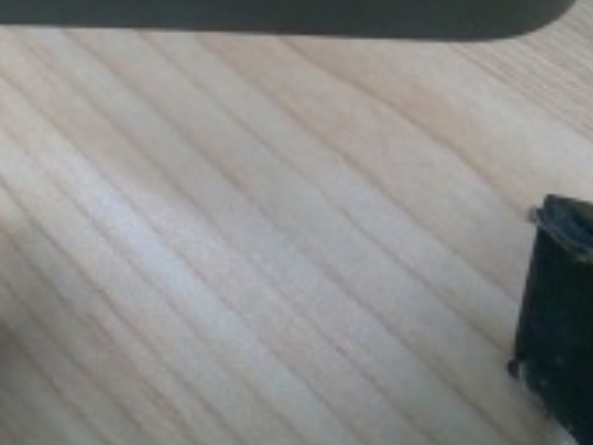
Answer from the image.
At what distance from the camera does the spot at pixel (51, 379) appear? Answer in cm. Round it. Reply in plain English.
Answer: It's 10cm away.
Can you tell how far the spot at pixel (294, 280) is from the camera? Answer in cm. Round it. Reply in plain English.
Answer: Looks like 11cm.
How far back from the lens is the spot at pixel (573, 376)? Answer in cm. Round it. Reply in plain English.
Answer: 9cm or so.
